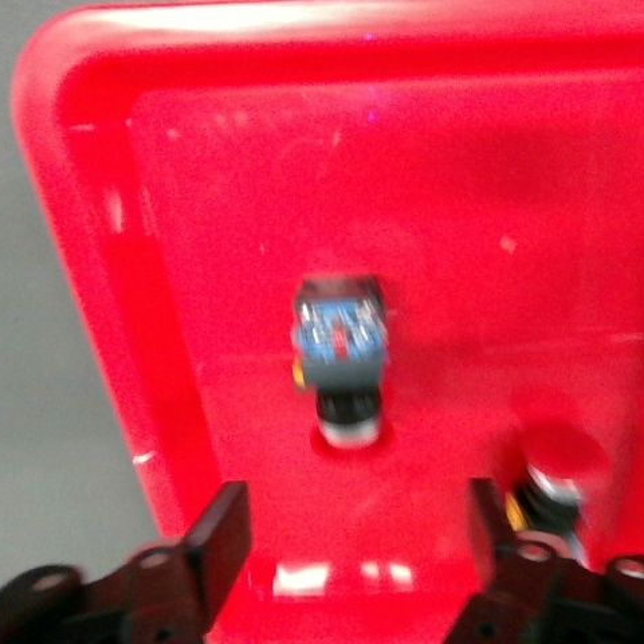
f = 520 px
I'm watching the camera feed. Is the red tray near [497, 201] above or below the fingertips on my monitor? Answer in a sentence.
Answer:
In the picture, the red tray near [497, 201] is above the fingertips.
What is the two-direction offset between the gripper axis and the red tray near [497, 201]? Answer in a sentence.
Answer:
To center the red tray near [497, 201] on the tool axis, the gripper moves 0.052 m to the right and 0.109 m up.
